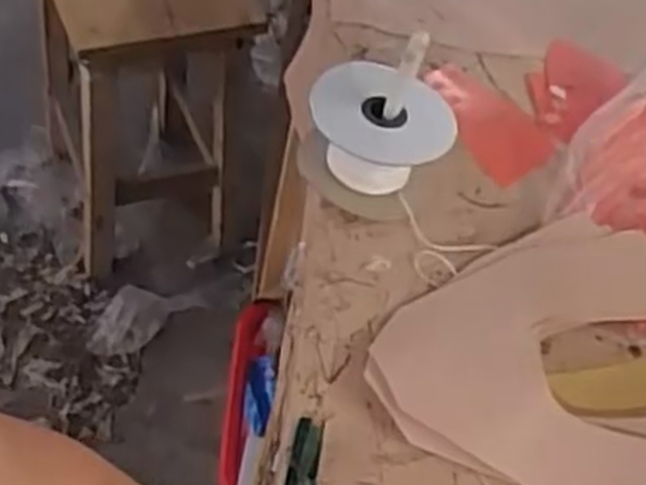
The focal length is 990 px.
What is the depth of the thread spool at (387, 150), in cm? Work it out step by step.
Endpoints: (420, 80), (327, 200)
Actual size ≈ 9.8 cm
Apparent size = √((420 − 327)² + (200 − 80)²) = 152 px
Distance = focal length × actual size ÷ apparent size = 990 × 9.8 ÷ 152 = 63.8 cm
